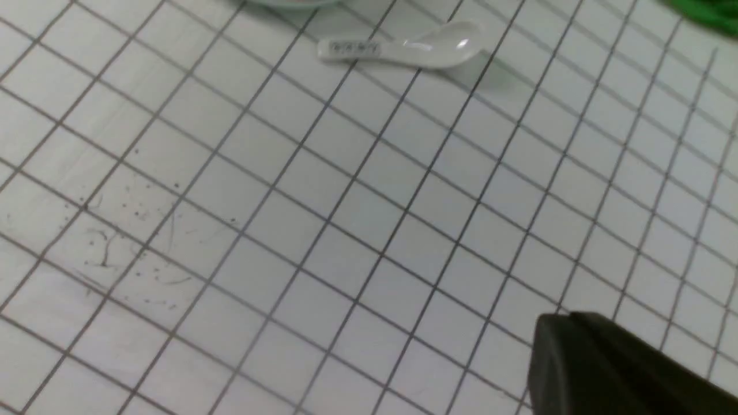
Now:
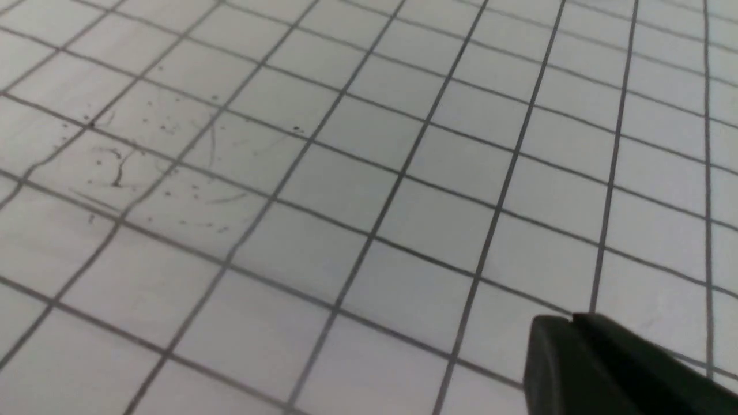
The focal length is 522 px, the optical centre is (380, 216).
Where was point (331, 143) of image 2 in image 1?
[255, 236]
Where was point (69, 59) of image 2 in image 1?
[66, 135]
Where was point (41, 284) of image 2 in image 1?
[57, 339]
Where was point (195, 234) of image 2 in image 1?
[155, 308]
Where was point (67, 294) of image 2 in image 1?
[74, 348]
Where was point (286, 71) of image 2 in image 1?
[233, 161]
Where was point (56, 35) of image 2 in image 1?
[54, 106]
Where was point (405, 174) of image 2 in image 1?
[301, 267]
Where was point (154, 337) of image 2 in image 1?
[127, 380]
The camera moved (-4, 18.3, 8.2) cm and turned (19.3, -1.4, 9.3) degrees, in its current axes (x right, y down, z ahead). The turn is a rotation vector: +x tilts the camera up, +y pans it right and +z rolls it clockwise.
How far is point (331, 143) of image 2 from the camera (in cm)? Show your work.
Match in image 1: (255, 236)
Lens distortion: small
Without the rotation = (255, 236) rotated by (-19.3, 1.4, -9.3) degrees = (279, 441)
Parallax in y = 441 − 143 = 298 px
Pixels from centre = 441 − 216 = 225 px
Depth = (focal length × move down − pixels from centre × move ahead) / parallax = (522 × 18.3 − 225 × 8.2) / 298 = (9552.6 − 1845) / 298 = 7707.6 / 298 = 25.9 cm
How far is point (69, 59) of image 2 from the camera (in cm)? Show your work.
Match in image 1: (66, 135)
Lens distortion: small
Without the rotation = (66, 135) rotated by (-19.3, 1.4, -9.3) degrees = (82, 363)
Parallax in y = 363 − 59 = 304 px
Pixels from centre = 363 − 216 = 147 px
Depth = (focal length × move down − pixels from centre × move ahead) / parallax = (522 × 18.3 − 147 × 8.2) / 304 = (9552.6 − 1205.4) / 304 = 8347.2 / 304 = 27.5 cm
